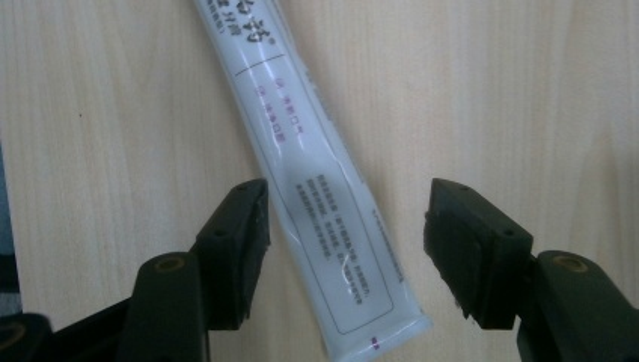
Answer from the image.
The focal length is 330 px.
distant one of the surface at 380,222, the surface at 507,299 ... surface at 380,222
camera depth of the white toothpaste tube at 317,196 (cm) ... 12.8
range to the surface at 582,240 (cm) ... 14.8
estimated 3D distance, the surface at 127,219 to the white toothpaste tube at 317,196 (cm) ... 8.8
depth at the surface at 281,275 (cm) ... 14.9
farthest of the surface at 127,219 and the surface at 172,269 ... surface at 127,219
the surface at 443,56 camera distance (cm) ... 13.9
